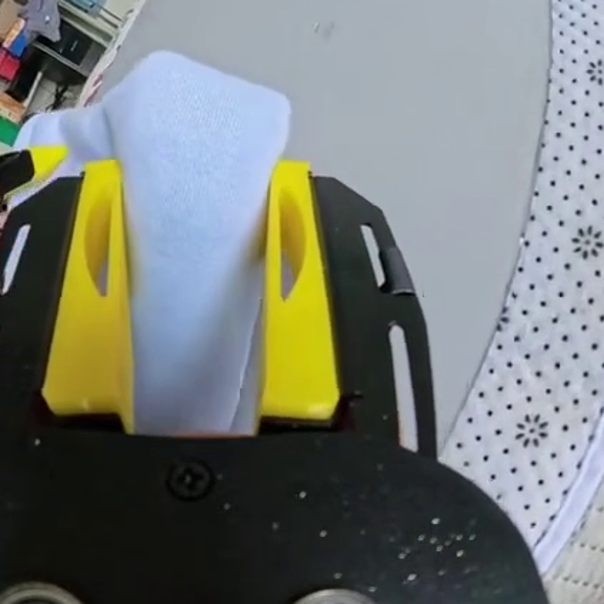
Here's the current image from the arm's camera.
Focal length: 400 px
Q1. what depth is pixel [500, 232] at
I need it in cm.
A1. About 14.4 centimetres.

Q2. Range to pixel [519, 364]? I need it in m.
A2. About 0.142 metres.

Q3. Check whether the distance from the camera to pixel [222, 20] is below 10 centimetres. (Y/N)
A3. N.

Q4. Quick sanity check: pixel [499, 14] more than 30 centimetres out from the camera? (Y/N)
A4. N.

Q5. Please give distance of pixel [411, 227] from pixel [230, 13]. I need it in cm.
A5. About 26.4 centimetres.

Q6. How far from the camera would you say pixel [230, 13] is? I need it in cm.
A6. About 27.9 centimetres.

